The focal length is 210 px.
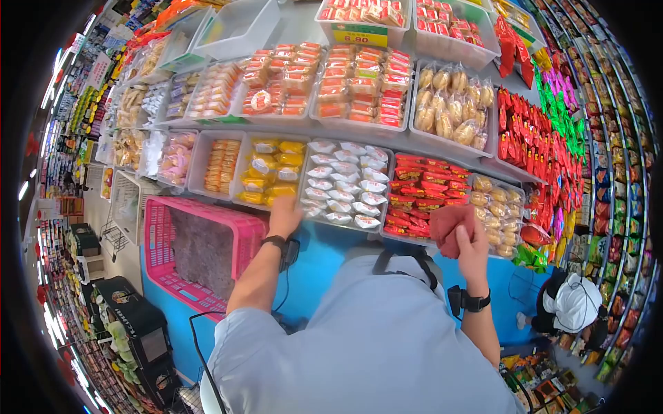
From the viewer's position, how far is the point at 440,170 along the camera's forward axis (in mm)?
663

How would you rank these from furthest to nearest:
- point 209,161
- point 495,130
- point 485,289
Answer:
point 209,161 > point 495,130 > point 485,289

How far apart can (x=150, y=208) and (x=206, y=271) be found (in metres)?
0.410

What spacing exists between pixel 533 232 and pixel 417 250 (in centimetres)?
74.9

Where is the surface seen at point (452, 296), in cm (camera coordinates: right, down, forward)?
(24.4, 18.9, 39.6)

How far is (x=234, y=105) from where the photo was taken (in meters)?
0.653

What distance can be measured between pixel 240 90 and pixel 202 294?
86.4 centimetres

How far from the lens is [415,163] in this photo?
2.178 feet

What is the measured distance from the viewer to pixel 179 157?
79.8 centimetres

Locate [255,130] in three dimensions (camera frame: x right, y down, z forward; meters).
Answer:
(-0.343, -0.315, 0.751)

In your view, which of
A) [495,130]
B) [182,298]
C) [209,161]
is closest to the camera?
[495,130]

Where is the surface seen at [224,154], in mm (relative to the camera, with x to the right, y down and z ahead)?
(-567, -268, 887)

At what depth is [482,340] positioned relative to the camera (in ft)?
1.007

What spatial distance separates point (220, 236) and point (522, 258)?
126.8 centimetres

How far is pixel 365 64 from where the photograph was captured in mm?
549

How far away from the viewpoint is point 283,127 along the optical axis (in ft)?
2.348

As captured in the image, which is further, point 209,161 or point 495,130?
point 209,161

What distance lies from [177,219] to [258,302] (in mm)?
751

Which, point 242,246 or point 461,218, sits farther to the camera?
point 242,246

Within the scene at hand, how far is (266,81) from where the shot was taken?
62.6 cm

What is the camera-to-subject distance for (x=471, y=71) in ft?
1.784

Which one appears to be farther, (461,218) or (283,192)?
(283,192)

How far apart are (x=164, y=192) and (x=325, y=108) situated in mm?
1273
